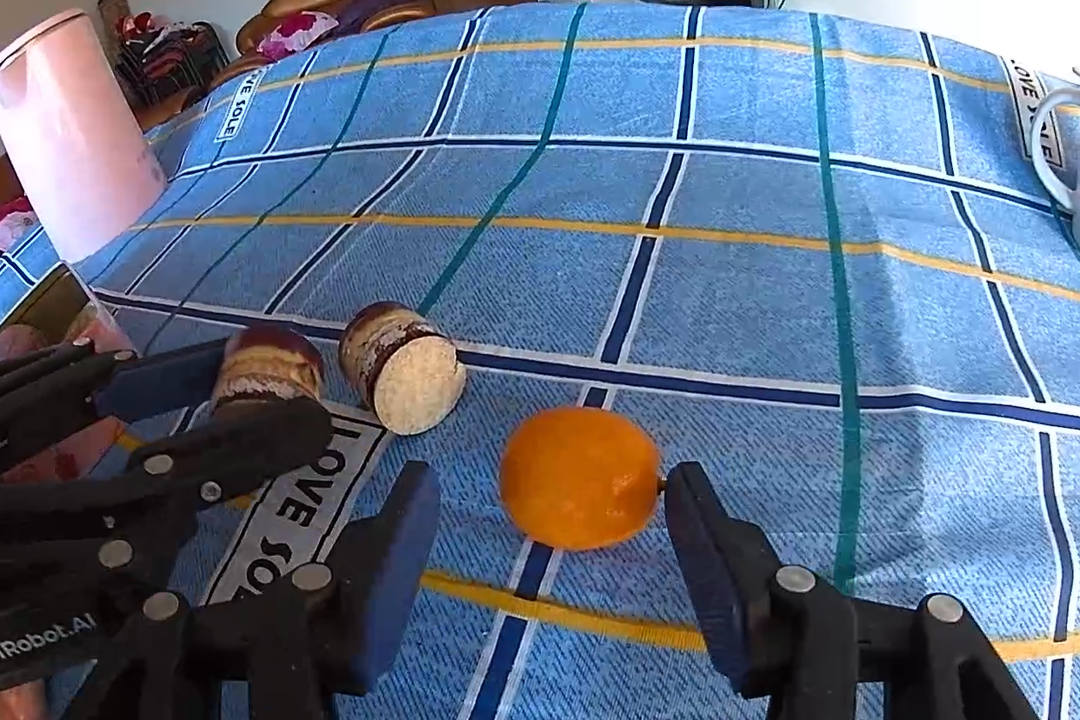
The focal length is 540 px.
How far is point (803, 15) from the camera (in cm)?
26.7
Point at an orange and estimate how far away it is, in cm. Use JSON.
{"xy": [583, 476], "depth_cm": 11.5}
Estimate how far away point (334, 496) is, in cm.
15.1
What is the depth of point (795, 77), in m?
0.257
